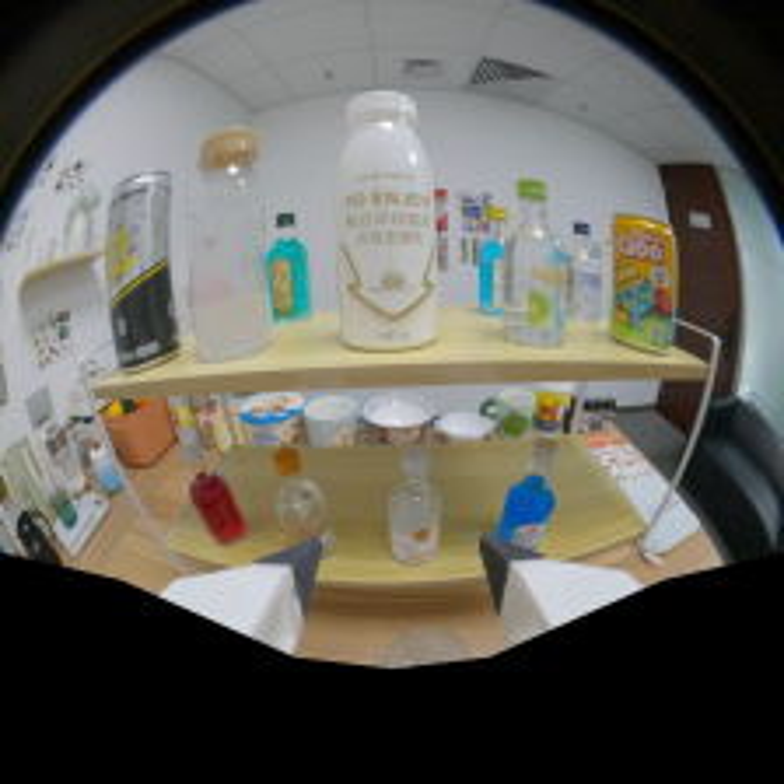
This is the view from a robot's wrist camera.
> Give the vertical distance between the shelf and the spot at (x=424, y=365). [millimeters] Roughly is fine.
169 mm.
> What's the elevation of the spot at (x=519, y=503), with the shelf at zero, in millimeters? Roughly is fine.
54 mm.
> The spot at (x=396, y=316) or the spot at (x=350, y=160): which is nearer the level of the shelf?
The spot at (x=396, y=316).
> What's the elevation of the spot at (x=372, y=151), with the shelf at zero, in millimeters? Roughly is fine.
272 mm.
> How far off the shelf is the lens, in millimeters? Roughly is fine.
212 mm.
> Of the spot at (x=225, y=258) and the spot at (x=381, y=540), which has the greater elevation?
The spot at (x=225, y=258).
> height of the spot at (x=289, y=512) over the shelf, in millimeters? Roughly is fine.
58 mm.
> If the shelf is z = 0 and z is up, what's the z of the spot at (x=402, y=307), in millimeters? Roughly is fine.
192 mm.
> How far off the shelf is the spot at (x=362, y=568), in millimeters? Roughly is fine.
0 mm.
